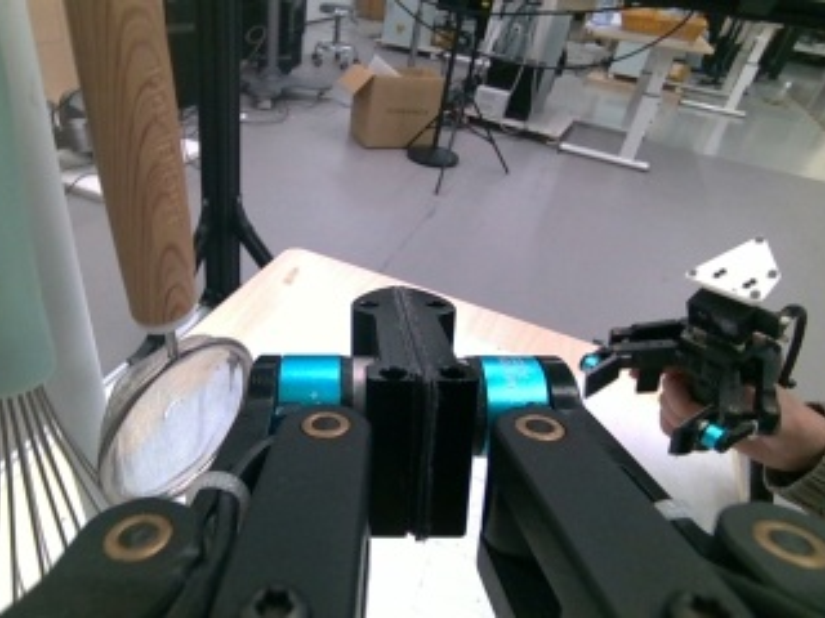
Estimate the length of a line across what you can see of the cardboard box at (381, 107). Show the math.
Actual size ≈ 46.5 cm
Opposite edges: (350, 106), (438, 110)
Size in the image = √((438 - 350)² + (110 - 106)²) = 88 px
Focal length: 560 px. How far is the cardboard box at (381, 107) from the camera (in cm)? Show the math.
Depth = focal length × actual size / size in the image = 560 × 46.5 / 88 = 295.9 cm
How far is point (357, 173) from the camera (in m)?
2.697
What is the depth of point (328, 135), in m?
3.110
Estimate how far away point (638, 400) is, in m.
0.609
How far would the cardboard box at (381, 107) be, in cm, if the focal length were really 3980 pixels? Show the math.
Depth = focal length × actual size / size in the image = 3980 × 46.5 / 88 = 2103.1 cm
